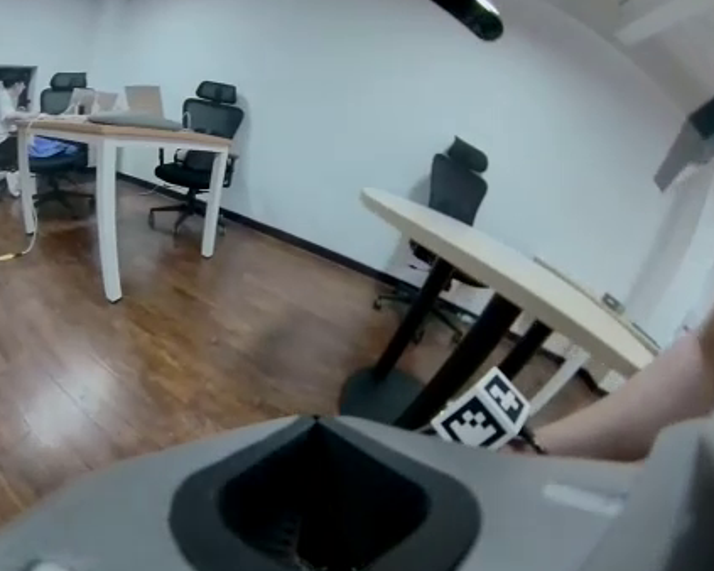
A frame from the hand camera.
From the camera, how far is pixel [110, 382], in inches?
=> 20.8 inches from the camera.
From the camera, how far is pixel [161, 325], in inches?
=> 31.9 inches from the camera.
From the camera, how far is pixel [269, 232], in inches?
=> 79.5 inches from the camera.
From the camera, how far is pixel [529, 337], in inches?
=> 32.5 inches from the camera.
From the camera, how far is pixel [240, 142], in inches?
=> 68.7 inches from the camera.
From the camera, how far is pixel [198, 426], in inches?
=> 22.9 inches from the camera.
